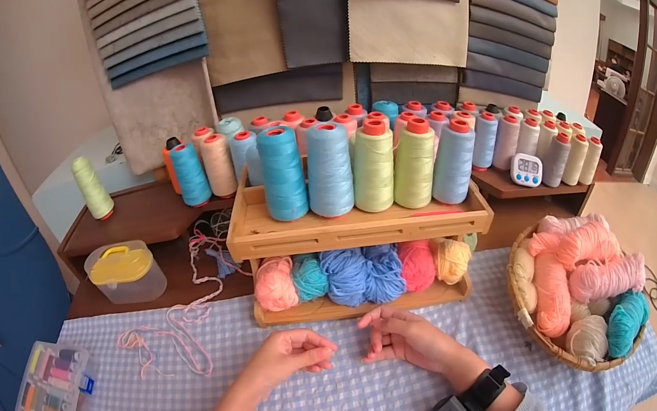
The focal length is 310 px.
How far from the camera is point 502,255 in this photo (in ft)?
1.58

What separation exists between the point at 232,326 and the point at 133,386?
19.2 cm

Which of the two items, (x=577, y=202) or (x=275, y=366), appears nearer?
(x=275, y=366)

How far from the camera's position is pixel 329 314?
16.40 inches

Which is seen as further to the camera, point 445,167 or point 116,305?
point 116,305

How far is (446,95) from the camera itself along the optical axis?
556mm

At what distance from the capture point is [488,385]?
0.27 m

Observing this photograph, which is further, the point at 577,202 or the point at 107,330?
the point at 577,202

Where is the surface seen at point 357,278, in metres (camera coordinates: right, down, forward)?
(0.039, 0.096, 0.395)

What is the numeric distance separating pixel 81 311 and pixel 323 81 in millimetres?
650

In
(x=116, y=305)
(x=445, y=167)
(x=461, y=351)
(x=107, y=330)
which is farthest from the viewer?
(x=116, y=305)

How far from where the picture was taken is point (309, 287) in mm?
400

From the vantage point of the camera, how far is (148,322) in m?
0.41

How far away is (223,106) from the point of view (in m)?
0.54

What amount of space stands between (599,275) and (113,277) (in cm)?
76.4

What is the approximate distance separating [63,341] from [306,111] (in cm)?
64.5

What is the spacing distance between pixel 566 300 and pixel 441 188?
0.842 ft

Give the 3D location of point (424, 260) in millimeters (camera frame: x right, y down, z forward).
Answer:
(132, 74, 400)

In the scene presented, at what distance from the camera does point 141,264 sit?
423 mm

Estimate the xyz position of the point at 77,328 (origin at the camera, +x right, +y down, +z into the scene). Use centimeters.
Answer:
(-47.7, 21.5, 39.5)

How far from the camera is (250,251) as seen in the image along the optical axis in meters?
0.34

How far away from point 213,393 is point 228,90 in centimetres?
50.0

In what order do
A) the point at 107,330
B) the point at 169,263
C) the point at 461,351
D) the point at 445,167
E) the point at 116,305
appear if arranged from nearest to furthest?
the point at 461,351 < the point at 445,167 < the point at 107,330 < the point at 116,305 < the point at 169,263
